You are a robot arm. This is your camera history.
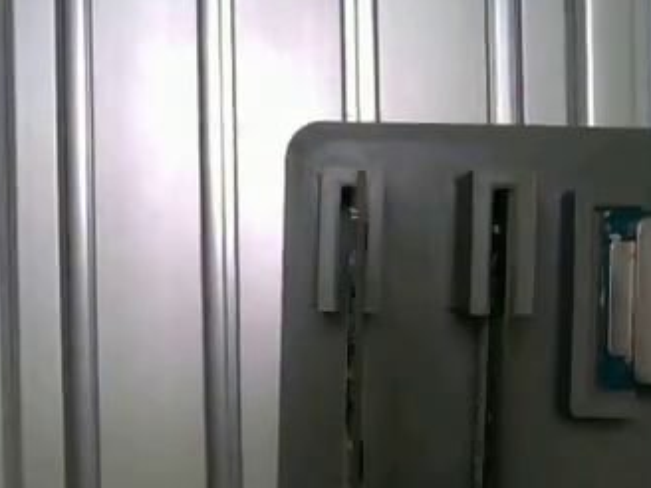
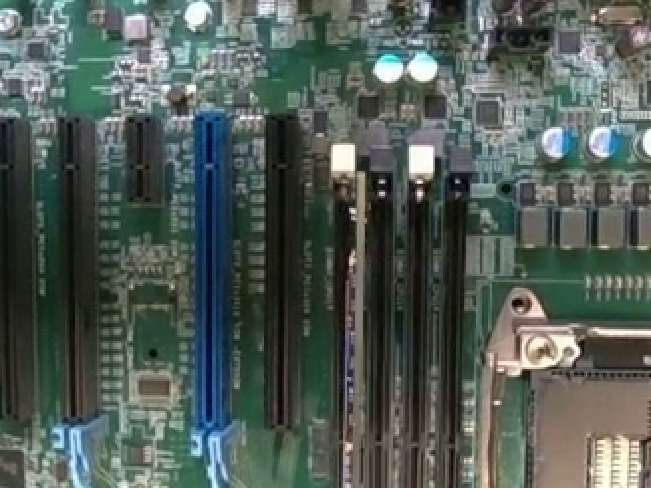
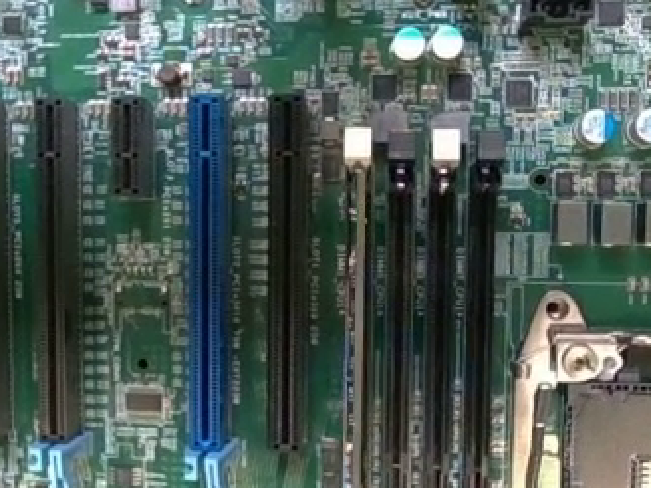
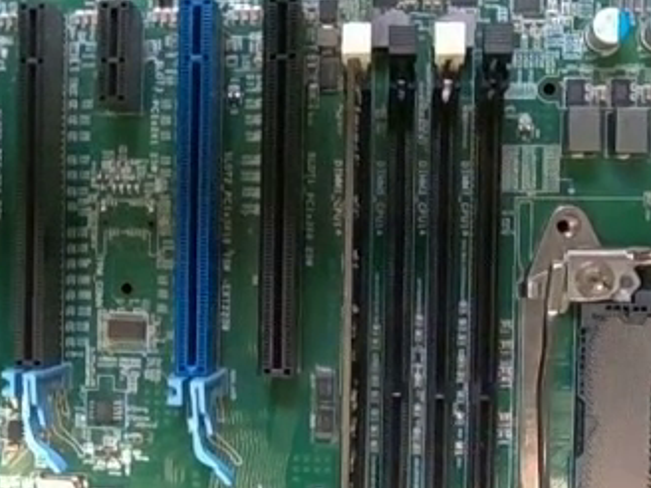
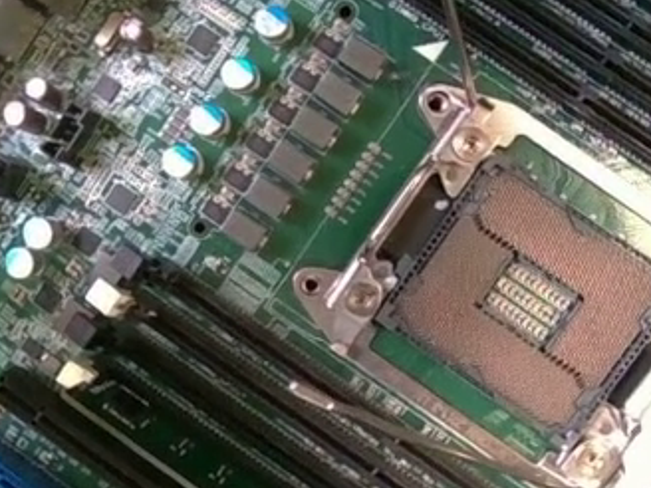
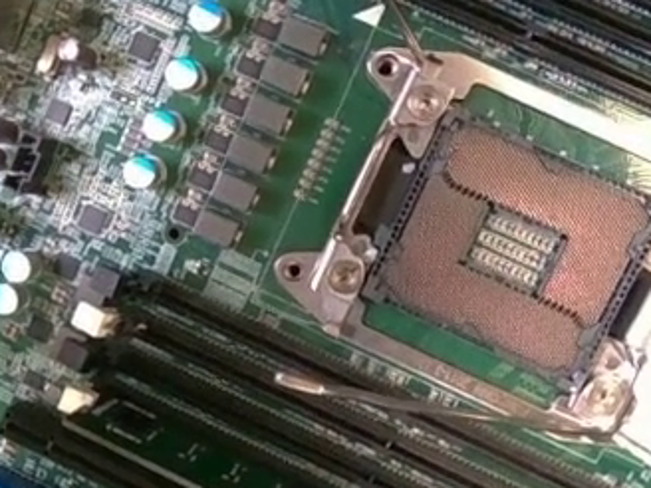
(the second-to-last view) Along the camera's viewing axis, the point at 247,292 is 205 mm out.
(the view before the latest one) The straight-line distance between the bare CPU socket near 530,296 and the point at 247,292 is 73 mm.
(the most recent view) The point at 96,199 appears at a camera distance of 205 mm.
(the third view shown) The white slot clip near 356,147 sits 185 mm from the camera.
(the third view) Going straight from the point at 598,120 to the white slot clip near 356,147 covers 59 mm.
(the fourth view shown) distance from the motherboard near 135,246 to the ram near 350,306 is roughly 56 mm
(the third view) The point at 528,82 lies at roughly 200 mm from the camera.
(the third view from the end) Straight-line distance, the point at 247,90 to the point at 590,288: 95 mm.
